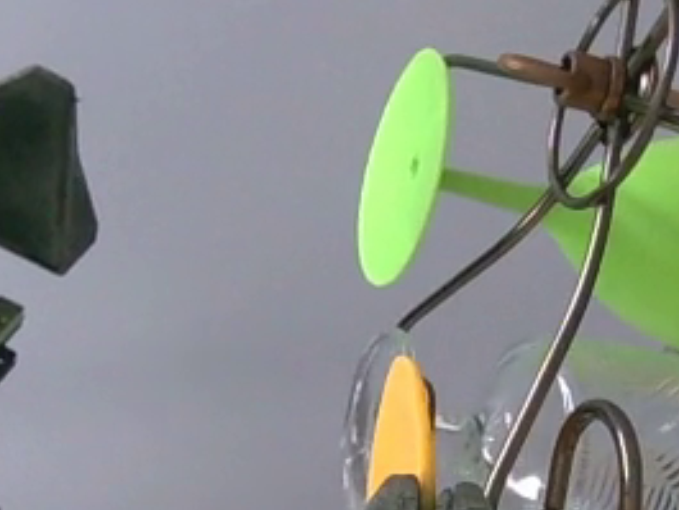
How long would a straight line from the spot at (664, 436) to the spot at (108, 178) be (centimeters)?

roughly 46.5 centimeters

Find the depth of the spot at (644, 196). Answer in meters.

roughly 0.321 meters

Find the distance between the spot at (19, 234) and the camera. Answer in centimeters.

roughly 31.9 centimeters

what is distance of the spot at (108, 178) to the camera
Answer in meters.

roughly 0.667 meters

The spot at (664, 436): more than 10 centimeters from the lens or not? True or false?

true

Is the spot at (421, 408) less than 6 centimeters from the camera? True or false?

false

